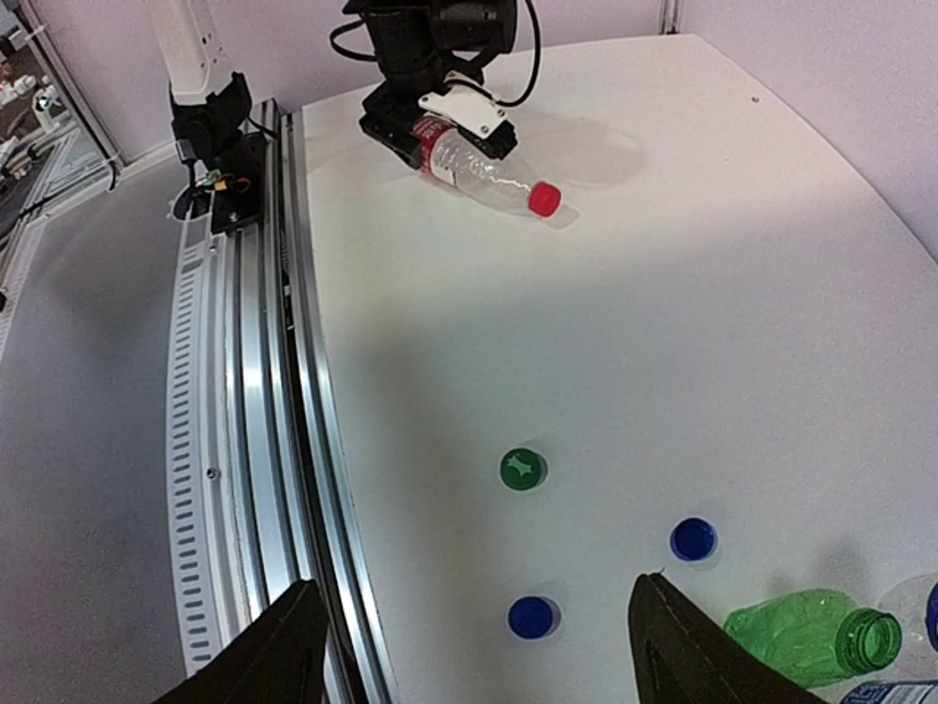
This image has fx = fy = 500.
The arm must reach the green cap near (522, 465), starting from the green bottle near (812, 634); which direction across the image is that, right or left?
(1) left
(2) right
1

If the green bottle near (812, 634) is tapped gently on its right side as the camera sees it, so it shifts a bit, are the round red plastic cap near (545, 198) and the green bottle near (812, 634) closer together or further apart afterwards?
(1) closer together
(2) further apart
1

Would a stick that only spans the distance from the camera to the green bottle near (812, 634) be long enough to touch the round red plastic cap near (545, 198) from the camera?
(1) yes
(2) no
2

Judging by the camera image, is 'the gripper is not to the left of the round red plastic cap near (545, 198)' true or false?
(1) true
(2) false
2

